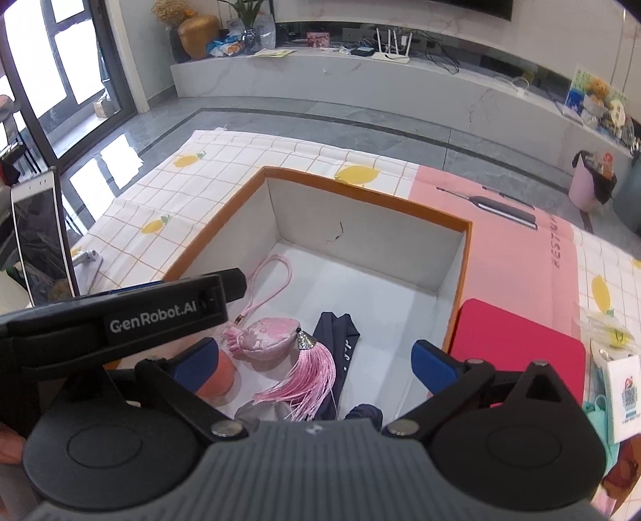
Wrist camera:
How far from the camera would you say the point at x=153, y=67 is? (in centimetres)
167.8
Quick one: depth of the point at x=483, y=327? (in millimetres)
172
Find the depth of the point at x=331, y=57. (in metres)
1.297
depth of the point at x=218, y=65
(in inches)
61.6
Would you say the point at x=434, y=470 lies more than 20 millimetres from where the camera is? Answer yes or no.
Yes
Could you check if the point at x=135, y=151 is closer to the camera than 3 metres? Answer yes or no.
Yes
